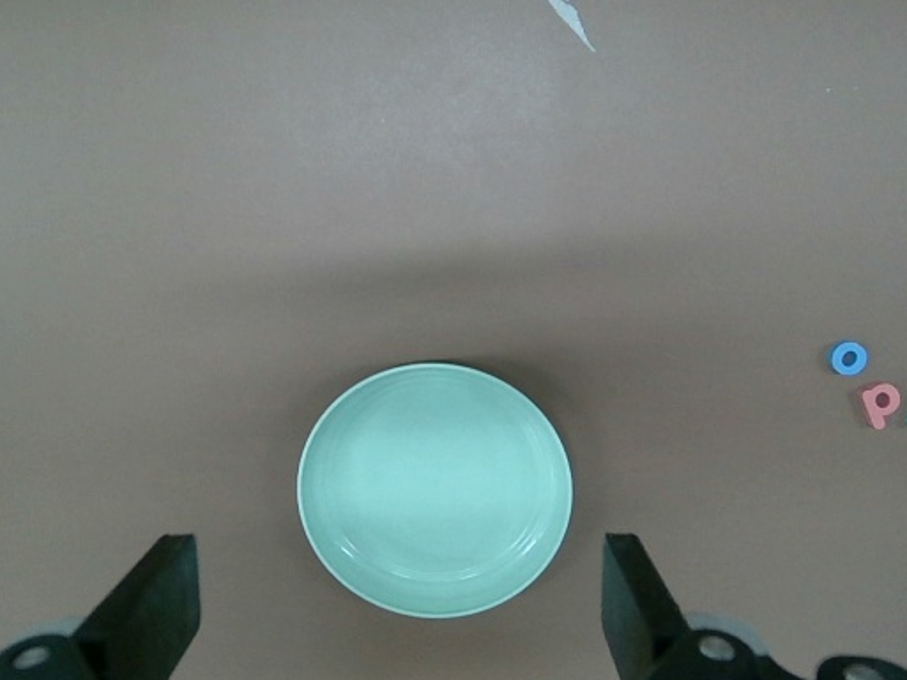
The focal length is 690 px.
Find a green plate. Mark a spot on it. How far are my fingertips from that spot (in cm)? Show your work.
Where the fingertips would meet: at (402, 549), depth ≈ 16.4 cm
Green plate: at (434, 472), depth ≈ 50.8 cm
Ahead = object depth − fingertip depth = 50.8 − 16.4 = 34.4 cm
Right of the fingertips ≈ 0.2 cm
Down from the fingertips ≈ 7.3 cm
Distance = √(ahead² + right² + down²) = √(34.4² + 0.2² + 7.3²) = 35.2 cm
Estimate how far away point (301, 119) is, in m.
0.471
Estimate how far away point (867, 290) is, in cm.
48.3
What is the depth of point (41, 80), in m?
0.471
